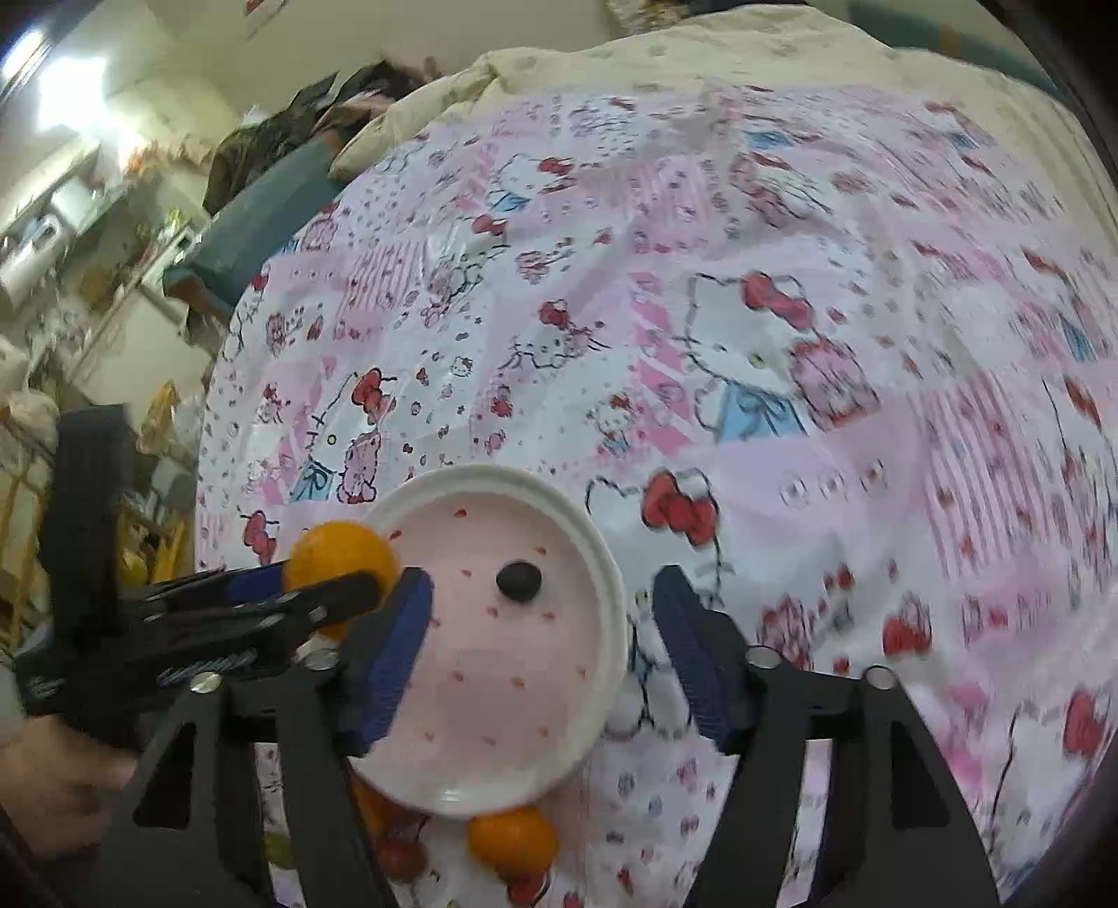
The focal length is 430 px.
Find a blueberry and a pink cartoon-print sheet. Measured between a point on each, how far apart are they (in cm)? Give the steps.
Blueberry: at (518, 578), depth ≈ 22.3 cm
Pink cartoon-print sheet: at (805, 341), depth ≈ 21.5 cm
Difference across the image ≈ 21.6 cm
Depth difference = 22.3 - 21.5 = 0.8 cm
Distance = √(difference across the image² + depth difference²) = √(21.6² + 0.8²) = 21.6 cm
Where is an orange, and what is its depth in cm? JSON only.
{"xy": [332, 550], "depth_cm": 18.3}
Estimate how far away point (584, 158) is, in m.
0.41
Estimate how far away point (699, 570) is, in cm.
18.7
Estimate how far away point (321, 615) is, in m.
0.15
